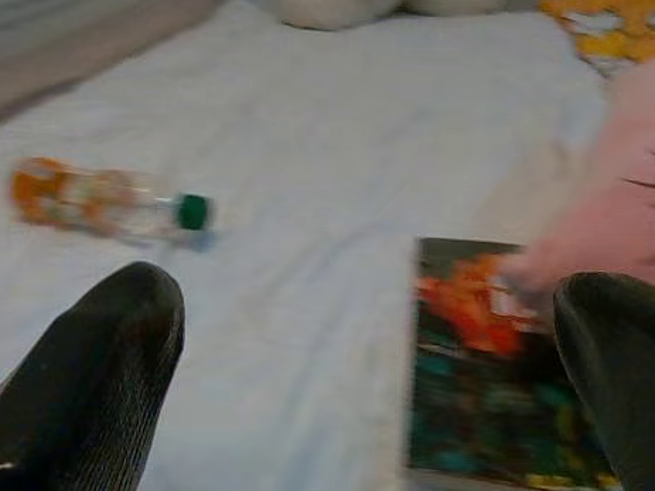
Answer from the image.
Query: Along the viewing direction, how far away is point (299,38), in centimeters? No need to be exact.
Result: 102 cm
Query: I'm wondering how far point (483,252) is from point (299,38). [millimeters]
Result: 721 mm
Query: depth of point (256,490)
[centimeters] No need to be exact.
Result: 31 cm
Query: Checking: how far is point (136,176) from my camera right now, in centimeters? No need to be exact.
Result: 59 cm
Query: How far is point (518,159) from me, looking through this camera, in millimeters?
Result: 589 mm
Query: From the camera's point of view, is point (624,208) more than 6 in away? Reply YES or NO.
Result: YES
